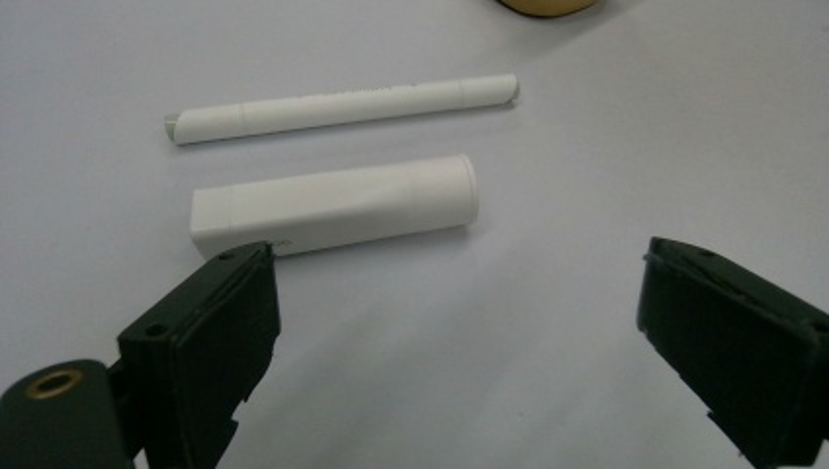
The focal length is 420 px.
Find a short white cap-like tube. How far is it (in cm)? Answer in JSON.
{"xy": [321, 210], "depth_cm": 12.7}
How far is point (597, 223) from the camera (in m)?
0.157
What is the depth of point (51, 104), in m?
0.175
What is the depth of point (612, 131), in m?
0.187
